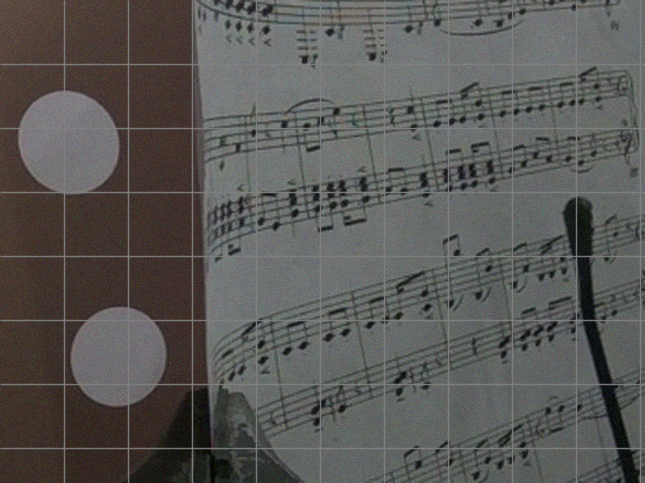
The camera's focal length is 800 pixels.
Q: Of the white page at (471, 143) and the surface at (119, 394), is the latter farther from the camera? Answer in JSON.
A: {"estimate": false}
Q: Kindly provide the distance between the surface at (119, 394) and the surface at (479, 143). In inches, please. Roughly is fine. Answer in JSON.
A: {"estimate_in": 4}
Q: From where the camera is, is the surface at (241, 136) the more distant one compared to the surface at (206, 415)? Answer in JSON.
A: {"estimate": true}
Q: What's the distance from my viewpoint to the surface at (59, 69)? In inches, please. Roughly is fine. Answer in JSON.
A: {"estimate_in": 6}
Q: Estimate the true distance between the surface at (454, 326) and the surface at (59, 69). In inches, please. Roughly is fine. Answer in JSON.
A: {"estimate_in": 4}
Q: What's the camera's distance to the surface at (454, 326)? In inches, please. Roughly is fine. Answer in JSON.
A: {"estimate_in": 8}
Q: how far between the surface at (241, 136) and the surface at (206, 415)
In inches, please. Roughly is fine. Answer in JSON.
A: {"estimate_in": 2}
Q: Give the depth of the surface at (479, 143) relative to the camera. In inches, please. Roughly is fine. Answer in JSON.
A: {"estimate_in": 8}
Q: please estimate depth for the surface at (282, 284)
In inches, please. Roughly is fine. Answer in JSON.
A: {"estimate_in": 6}
